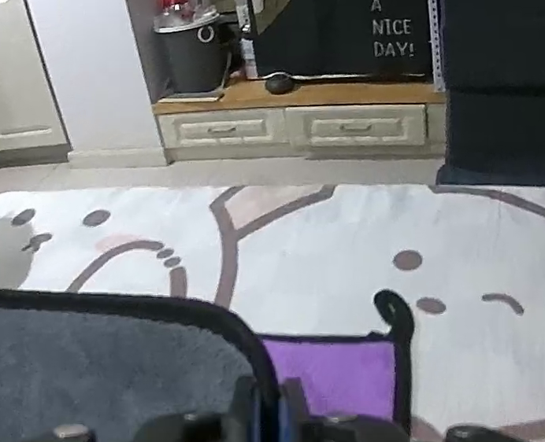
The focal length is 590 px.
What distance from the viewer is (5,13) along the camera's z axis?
206.7 centimetres

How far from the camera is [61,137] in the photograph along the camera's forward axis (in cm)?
236.7

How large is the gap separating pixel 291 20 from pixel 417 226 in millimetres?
1693

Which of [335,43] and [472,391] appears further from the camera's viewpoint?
[335,43]

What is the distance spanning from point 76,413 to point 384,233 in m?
0.28

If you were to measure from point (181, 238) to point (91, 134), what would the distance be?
2020 mm

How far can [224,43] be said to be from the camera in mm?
2143

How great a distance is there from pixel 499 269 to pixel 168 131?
1.95 meters

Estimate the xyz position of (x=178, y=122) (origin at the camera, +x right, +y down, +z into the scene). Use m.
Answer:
(-0.352, -0.373, 2.167)

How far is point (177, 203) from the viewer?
48.5 cm

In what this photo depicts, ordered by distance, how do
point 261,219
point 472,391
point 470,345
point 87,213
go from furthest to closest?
point 87,213 > point 261,219 > point 470,345 > point 472,391

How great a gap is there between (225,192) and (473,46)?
649 mm

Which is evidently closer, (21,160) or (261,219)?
(261,219)

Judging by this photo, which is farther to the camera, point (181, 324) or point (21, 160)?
point (21, 160)

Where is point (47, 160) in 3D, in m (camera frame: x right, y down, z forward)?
(-0.996, -0.279, 2.463)

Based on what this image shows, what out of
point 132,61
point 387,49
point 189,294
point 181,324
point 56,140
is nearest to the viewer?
point 181,324

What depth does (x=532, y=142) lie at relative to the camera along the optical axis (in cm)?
101.6

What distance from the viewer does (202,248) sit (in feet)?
1.40

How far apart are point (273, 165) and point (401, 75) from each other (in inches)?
22.03

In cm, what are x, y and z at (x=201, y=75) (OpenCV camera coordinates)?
(-26.4, -54.1, 212.5)

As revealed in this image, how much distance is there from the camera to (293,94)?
80.67 inches

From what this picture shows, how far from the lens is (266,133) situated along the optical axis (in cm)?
210.1

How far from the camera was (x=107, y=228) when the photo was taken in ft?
1.54
